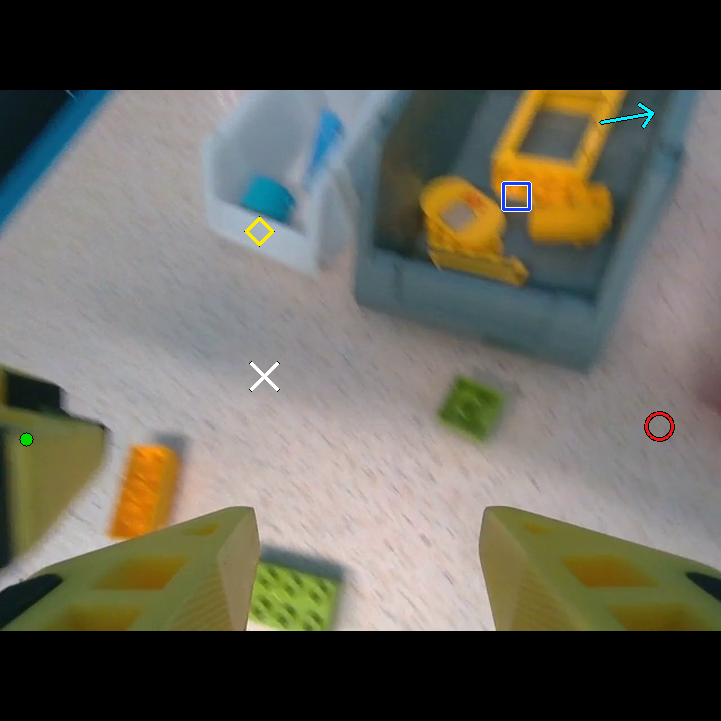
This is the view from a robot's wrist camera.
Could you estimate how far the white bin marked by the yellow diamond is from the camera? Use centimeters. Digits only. 34.1
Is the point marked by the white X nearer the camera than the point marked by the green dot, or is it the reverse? point marked by the green dot
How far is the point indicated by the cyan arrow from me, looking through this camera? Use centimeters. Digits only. 31.8
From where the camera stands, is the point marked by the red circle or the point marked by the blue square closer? point marked by the red circle
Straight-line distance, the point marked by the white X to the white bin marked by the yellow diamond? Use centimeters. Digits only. 11.3
